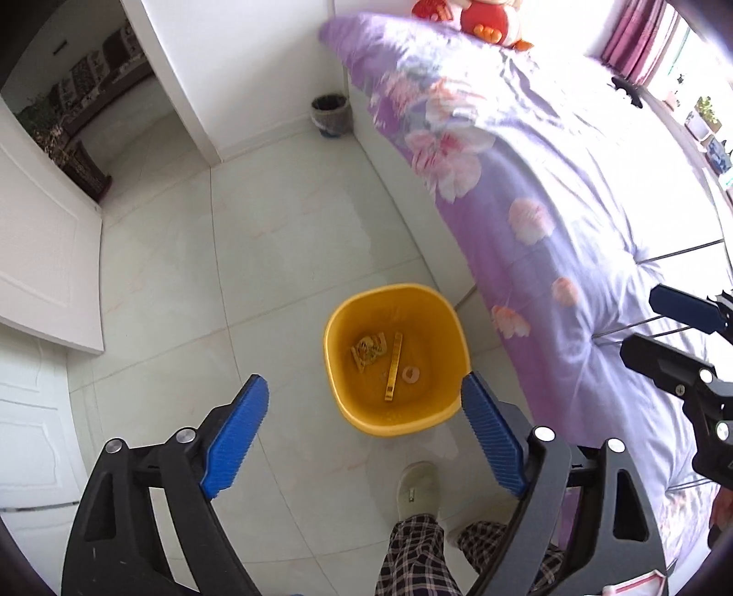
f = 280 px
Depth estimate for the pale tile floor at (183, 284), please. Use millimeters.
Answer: 872 millimeters.
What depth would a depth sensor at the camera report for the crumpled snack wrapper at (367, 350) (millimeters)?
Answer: 616 millimeters.
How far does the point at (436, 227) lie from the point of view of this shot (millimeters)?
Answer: 700 millimeters.
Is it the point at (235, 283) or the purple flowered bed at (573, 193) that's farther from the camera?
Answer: The point at (235, 283).
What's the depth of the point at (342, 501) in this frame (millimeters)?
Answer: 657 millimeters.
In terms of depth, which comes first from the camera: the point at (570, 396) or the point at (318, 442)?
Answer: The point at (570, 396).
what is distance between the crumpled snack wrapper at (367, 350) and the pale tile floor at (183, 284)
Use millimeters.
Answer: 733 millimeters.
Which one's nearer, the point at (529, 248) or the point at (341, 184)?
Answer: The point at (529, 248).
